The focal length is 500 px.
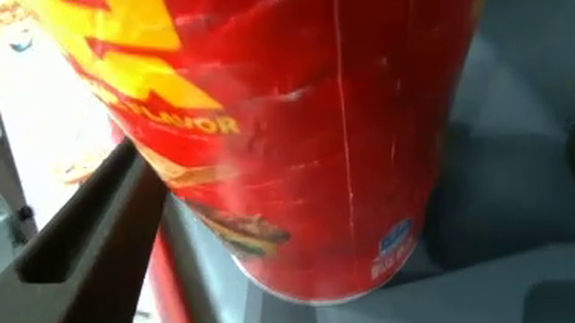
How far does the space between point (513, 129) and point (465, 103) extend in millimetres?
20

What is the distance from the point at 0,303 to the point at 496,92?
17.0cm

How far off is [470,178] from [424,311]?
0.163 feet

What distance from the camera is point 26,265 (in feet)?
0.265

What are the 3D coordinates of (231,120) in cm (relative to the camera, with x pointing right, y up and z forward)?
(-0.7, 0.5, 6.5)

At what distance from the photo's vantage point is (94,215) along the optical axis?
93mm

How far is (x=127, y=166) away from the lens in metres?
0.103

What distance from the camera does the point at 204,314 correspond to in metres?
0.167

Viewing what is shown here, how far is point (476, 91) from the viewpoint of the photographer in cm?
18.7

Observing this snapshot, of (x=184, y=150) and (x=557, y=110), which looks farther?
(x=557, y=110)

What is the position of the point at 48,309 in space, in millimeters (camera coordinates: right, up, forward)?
(-33, -20, 73)

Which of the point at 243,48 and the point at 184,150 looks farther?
the point at 184,150

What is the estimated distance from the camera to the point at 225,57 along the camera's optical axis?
55mm

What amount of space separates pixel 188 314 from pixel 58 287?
9.7 cm

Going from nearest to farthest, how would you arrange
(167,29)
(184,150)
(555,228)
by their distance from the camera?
(167,29) < (184,150) < (555,228)

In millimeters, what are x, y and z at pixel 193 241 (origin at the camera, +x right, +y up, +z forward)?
(-32, -27, 178)

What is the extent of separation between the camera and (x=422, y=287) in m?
0.158

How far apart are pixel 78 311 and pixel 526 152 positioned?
0.154m

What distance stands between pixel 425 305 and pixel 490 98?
83 millimetres

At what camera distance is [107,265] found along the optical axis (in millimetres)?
85

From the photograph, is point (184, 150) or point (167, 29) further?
point (184, 150)

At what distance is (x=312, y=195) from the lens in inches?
3.38

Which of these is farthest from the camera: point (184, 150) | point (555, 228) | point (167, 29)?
point (555, 228)
